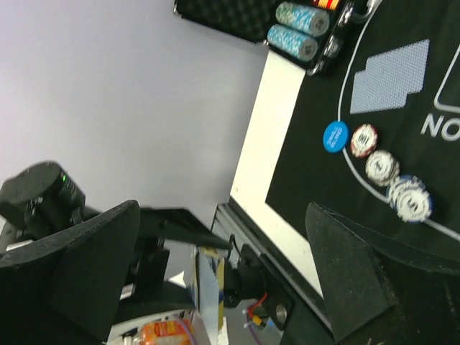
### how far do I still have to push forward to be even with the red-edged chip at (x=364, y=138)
Around 21.1 centimetres

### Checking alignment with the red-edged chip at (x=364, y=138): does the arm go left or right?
Right

